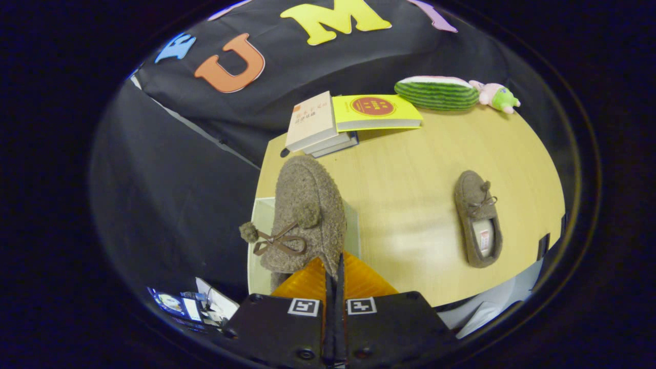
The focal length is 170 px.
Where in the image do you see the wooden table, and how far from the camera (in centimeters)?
(400, 195), 39.4 centimeters

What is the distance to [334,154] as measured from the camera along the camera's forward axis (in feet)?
1.83

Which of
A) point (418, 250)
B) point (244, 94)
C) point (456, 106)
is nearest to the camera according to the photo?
point (418, 250)

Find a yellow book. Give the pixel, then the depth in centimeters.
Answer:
(376, 110), 43.9 centimeters

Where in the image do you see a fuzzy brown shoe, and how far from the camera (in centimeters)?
(306,216), 13.5 centimeters

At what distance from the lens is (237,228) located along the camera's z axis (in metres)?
0.88

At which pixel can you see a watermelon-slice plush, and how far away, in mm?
(438, 93), 345 mm

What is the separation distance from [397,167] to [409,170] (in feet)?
0.12

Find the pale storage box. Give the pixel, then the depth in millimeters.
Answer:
(260, 273), 296 millimeters

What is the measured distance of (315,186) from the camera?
0.16 m

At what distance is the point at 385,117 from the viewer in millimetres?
420

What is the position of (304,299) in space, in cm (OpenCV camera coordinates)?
(-1.5, 6.4, 6.9)

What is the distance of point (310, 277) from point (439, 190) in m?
0.37

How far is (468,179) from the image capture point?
27.6cm

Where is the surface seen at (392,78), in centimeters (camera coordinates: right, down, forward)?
(25.5, -55.7, 53.4)

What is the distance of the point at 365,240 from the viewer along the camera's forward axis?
38.4 centimetres

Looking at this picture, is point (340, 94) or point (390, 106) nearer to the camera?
point (390, 106)

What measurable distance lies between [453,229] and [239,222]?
103.8 cm

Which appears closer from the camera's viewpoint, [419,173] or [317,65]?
[419,173]

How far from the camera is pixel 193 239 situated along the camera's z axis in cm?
65.0

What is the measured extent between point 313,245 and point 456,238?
331 mm

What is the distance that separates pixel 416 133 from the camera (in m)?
0.45
